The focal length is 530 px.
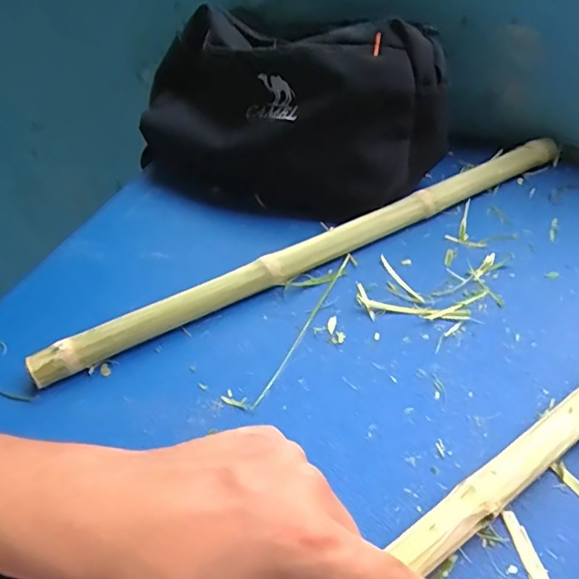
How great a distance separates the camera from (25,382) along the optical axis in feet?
1.119

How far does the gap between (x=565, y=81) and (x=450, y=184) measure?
159 millimetres

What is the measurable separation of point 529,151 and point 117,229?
37.3cm

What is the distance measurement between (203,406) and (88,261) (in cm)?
16.7

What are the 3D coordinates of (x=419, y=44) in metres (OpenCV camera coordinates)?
(0.098, -0.186, 0.397)

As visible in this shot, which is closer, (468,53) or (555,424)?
(555,424)

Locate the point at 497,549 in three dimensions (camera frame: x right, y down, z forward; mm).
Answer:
(102, 127, 257)

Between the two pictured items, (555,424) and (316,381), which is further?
(316,381)

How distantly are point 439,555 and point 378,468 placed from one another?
0.057m

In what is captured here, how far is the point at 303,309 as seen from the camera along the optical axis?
1.234 ft

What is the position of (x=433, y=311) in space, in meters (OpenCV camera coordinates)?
(0.100, 0.016, 0.368)

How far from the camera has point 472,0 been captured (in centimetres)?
46.9

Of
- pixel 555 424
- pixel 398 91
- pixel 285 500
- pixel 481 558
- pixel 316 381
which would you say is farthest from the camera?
pixel 398 91

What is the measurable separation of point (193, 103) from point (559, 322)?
0.377m

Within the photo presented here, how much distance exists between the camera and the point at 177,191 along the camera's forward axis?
19.62 inches

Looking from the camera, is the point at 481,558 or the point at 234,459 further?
the point at 481,558

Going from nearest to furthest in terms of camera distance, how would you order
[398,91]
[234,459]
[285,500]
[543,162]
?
[285,500] → [234,459] → [398,91] → [543,162]

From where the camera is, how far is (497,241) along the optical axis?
0.417 m

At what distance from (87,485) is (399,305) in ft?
0.766

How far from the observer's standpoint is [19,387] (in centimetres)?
34.0

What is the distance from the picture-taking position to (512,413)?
30.8cm

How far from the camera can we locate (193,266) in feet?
1.461

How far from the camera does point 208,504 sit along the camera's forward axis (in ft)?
0.692
